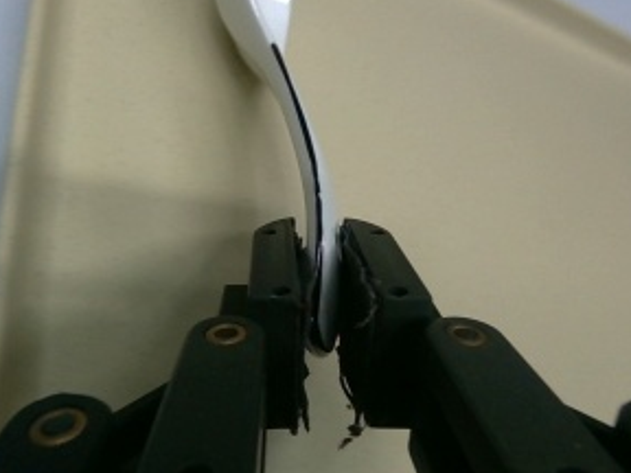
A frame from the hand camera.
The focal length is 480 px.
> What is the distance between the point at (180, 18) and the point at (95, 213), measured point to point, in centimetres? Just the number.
6.7
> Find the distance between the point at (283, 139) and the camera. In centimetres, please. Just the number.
13.2
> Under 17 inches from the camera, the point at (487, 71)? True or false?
true
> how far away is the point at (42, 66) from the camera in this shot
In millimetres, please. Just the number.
98
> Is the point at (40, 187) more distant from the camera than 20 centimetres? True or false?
false
